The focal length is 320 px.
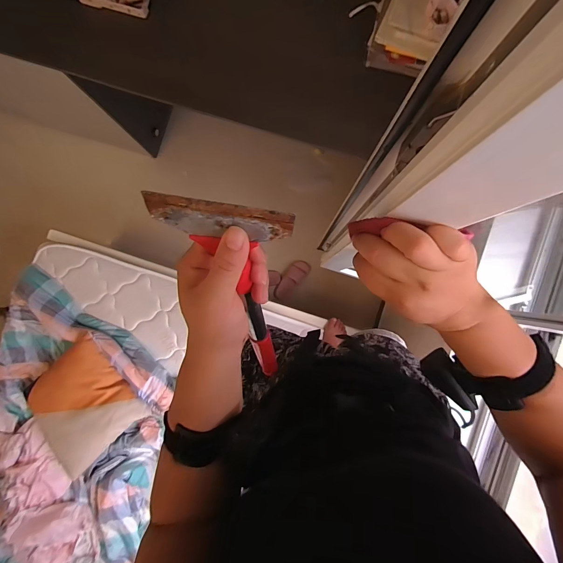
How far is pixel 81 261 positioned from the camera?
51.73 inches

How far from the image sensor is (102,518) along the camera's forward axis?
1.244m

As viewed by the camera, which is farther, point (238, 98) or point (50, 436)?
point (238, 98)

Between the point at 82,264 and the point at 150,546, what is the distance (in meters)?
1.296

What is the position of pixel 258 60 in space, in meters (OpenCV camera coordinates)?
(-0.105, -1.027, 1.473)

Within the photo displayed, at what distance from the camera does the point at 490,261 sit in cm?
89.9

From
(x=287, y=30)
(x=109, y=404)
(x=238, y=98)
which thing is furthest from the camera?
(x=238, y=98)

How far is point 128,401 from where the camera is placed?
1.245 m

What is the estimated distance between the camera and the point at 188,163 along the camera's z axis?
1.854 meters

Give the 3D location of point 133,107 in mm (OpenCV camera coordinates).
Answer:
(-694, -817, 1489)

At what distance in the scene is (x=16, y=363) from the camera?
4.253 feet

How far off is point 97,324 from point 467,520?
4.508 feet

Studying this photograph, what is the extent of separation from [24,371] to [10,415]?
185mm

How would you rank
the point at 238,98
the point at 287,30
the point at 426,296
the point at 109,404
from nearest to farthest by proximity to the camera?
the point at 426,296, the point at 109,404, the point at 287,30, the point at 238,98

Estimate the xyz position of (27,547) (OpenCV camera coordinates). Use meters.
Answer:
(-0.984, 1.031, 1.228)

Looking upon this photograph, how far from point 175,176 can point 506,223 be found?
1.665m

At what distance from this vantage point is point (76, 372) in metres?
1.212

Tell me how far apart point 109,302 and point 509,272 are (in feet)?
4.836

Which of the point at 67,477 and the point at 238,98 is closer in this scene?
the point at 67,477

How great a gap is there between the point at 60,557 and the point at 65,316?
3.169ft

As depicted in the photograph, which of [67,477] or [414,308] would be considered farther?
[67,477]

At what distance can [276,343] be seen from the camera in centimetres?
67.6

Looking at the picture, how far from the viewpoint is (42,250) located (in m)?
1.288
